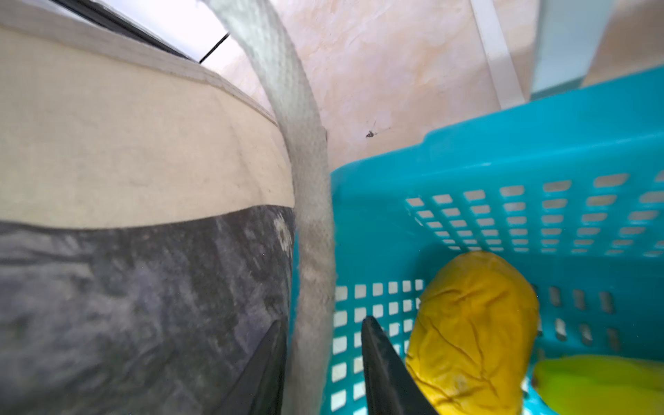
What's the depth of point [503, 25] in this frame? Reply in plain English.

Along the camera's viewing axis, point [503, 25] is 16.6 cm out.

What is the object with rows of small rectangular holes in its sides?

It is a teal plastic basket.

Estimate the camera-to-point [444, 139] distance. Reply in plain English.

Along the camera's viewing axis, point [444, 139] is 7.7 cm out.

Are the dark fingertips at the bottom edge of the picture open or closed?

Slightly open.

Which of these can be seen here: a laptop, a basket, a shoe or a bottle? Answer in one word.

Basket.

